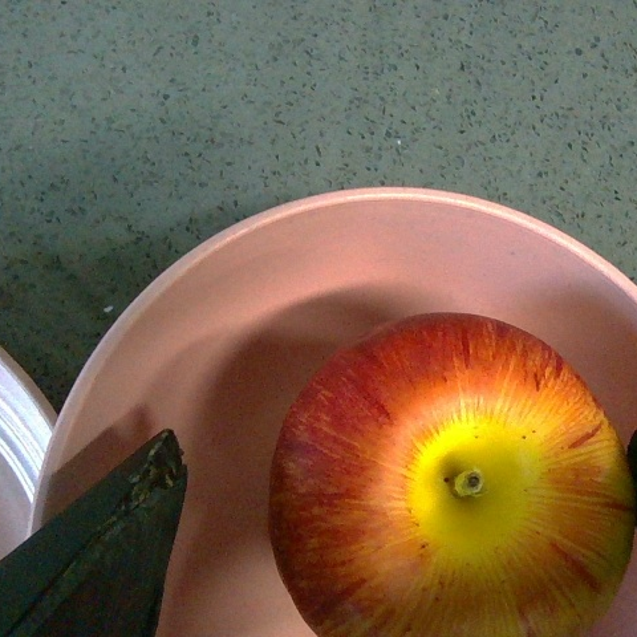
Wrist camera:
The lateral correction needed for the bowl at x=206, y=358 is to the left.
The Euclidean distance from the gripper fingertips to the apple is 2 cm.
From the lens, the bowl at x=206, y=358 is about 12 cm away.
